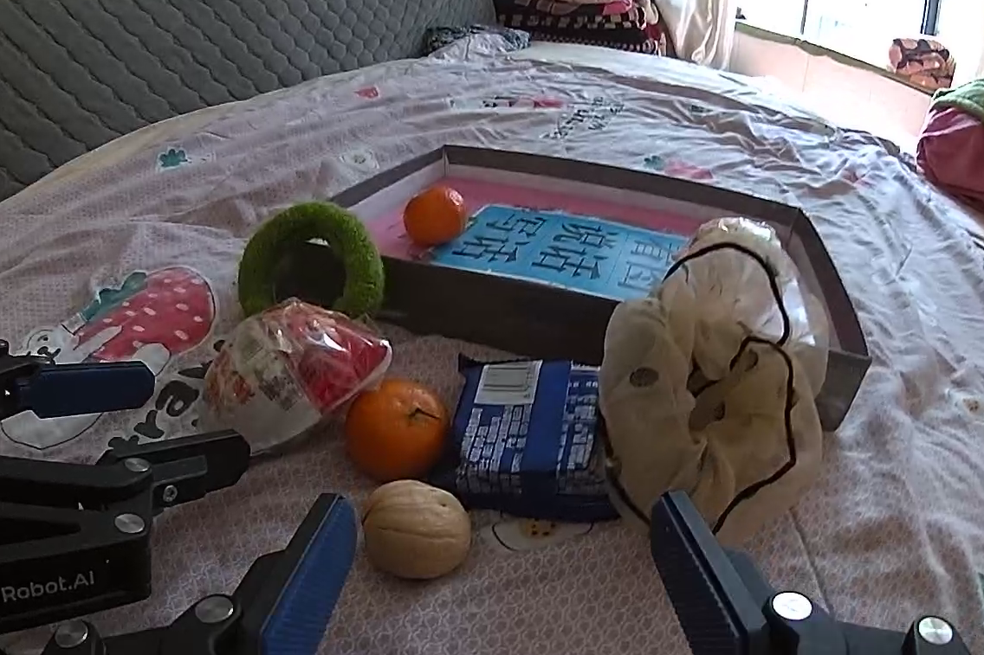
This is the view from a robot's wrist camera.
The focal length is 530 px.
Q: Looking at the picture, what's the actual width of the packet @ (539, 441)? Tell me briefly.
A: My estimate is 5 centimetres.
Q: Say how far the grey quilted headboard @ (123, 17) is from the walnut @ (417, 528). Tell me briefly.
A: ~86 centimetres
